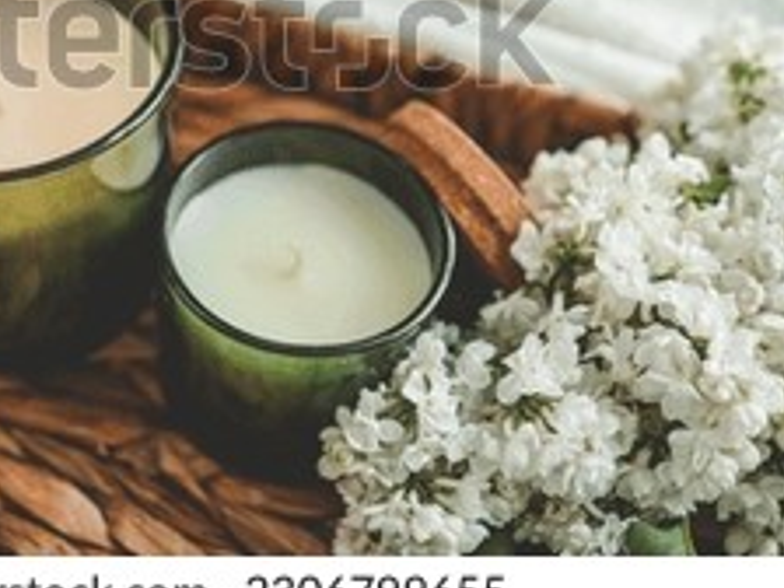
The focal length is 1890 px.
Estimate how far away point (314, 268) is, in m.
0.611
